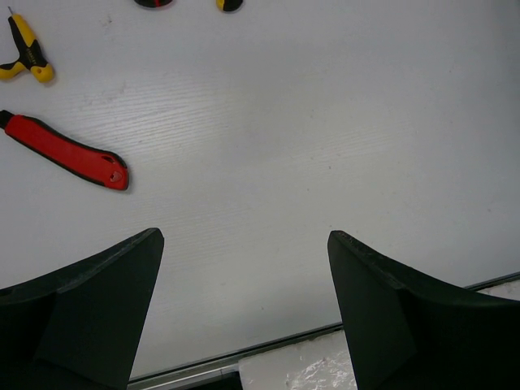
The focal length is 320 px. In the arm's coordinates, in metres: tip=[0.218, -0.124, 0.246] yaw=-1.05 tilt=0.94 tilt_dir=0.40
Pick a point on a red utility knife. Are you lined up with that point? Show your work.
Red utility knife: at (100, 166)
Spot straight below the gripper: (221, 223)
Offset right in the picture ≈ -0.133 m
Offset up in the picture ≈ 0.061 m
Picture right, in the arm's axes = (cos(yaw), sin(yaw)) = (cos(-1.05), sin(-1.05)) = (0.498, -0.867)
Picture up, in the arm's axes = (-sin(yaw), cos(yaw)) = (0.867, 0.498)
Move = offset right × picture right + offset up × picture up = -0.133 × (0.498, -0.867) + 0.061 × (0.867, 0.498) = (-0.013, 0.146) m
Goal = tip + move = (0.218, -0.124) + (-0.013, 0.146) = (0.205, 0.022) m
Length of the move = √((-0.013)² + 0.146²) = 0.147 m
Lined up (within 0.02 m)? 0.147 ≥ 0.02, so no
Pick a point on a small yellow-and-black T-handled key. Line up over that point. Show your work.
Small yellow-and-black T-handled key: at (31, 60)
Spot straight below the gripper: (221, 223)
Offset right in the picture ≈ -0.208 m
Offset up in the picture ≈ 0.176 m
Picture right, in the arm's axes = (cos(yaw), sin(yaw)) = (cos(-1.05), sin(-1.05)) = (0.498, -0.867)
Picture up, in the arm's axes = (-sin(yaw), cos(yaw)) = (0.867, 0.498)
Move = offset right × picture right + offset up × picture up = -0.208 × (0.498, -0.867) + 0.176 × (0.867, 0.498) = (0.049, 0.268) m
Goal = tip + move = (0.218, -0.124) + (0.049, 0.268) = (0.267, 0.144) m
Length of the move = √(0.049² + 0.268²) = 0.272 m
Lined up before moving (within 0.02 m)? 0.272 ≥ 0.02, so no
